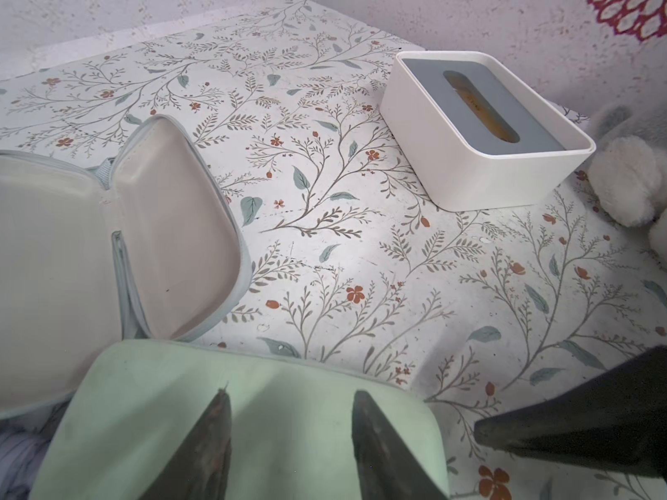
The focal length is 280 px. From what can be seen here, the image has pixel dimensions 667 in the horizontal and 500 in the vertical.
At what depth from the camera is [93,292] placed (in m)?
0.168

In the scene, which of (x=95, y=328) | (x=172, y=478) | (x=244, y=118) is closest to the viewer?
(x=172, y=478)

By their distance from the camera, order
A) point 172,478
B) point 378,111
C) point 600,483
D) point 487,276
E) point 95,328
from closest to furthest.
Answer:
point 172,478, point 95,328, point 600,483, point 487,276, point 378,111

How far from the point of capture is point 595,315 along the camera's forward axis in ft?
0.811

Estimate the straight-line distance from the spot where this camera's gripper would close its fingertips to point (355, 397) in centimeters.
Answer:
2.0

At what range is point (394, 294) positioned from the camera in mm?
220

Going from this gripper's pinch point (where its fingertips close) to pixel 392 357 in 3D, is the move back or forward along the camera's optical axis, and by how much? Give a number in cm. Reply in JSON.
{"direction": "forward", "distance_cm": 9.8}

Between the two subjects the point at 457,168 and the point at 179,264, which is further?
the point at 457,168

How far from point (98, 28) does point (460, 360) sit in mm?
581

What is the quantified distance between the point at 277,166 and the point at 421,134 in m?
0.146

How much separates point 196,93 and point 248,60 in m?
0.111

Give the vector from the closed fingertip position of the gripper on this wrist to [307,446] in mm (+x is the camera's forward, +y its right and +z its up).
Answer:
(20, 1, -26)

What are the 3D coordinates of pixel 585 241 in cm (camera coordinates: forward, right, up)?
(29.2, 23.1, 0.7)

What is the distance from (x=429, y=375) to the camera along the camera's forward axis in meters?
0.191

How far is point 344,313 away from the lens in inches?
7.98

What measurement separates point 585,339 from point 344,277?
0.183m

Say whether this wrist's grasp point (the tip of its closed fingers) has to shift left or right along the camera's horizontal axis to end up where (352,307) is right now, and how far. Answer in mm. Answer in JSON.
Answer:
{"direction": "right", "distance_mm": 25}

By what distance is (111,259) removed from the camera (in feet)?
0.598

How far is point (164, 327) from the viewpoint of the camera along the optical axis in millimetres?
168

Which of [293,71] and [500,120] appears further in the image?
[293,71]

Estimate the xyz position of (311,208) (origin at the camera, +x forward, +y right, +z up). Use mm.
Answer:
(253, -22, 35)

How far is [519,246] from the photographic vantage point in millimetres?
272

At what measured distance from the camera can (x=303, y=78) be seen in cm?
38.5

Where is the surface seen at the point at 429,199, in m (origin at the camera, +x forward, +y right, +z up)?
(0.286, 0.091, 0.046)

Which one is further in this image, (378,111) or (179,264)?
(378,111)

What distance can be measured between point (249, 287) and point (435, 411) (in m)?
0.141

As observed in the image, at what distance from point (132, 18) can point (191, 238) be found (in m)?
0.420
